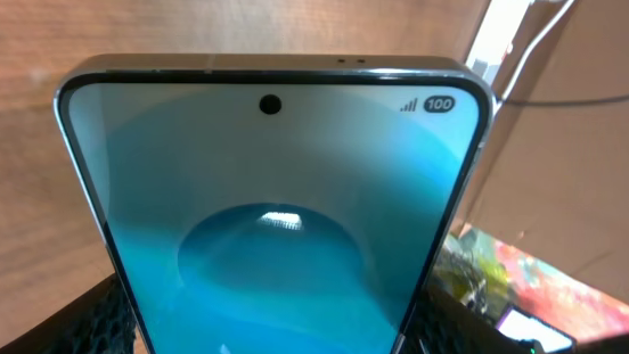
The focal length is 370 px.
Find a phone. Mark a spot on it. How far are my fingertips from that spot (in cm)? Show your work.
Where the fingertips would meet: pixel (266, 293), depth: about 9.5 cm
Phone: pixel (274, 166), depth: about 6.6 cm
Forward = object depth - fingertip depth = 6.6 - 9.5 = -2.9 cm
Right of the fingertips: about 0.2 cm
Down from the fingertips: about -3.3 cm
Straight-line distance = sqrt(forward^2 + right^2 + down^2) = sqrt((-2.9)^2 + 0.2^2 + (-3.3)^2) = 4.4 cm
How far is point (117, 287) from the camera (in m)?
0.084
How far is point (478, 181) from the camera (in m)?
0.776
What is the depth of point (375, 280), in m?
0.080
